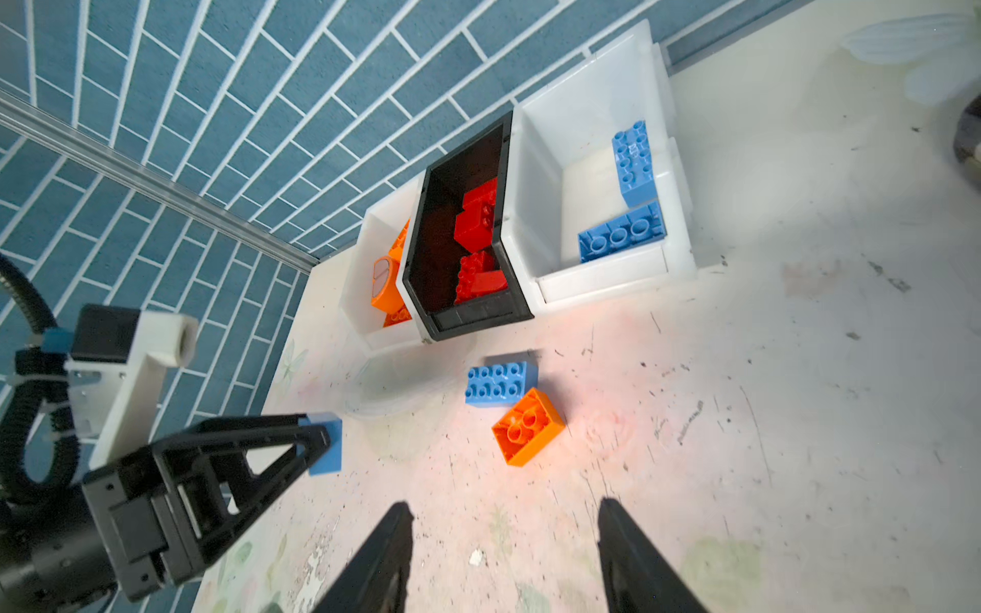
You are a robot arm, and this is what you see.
forward gap from the gripper tips along the gripper's pointing direction to the white bin at (563, 196): 304 mm
lateral move to align with the light-blue studded brick at (631, 147): Right: 114 mm
closer to fingertips, the blue lego at (498, 384) vs the red lego at (475, 222): The blue lego
the light-blue studded brick at (631, 147) z-depth: 295 mm
the white bin at (563, 196) left-right relation to gripper: Right
gripper-frame vertical shift to the light-blue studded brick at (631, 147): Up: 77 mm
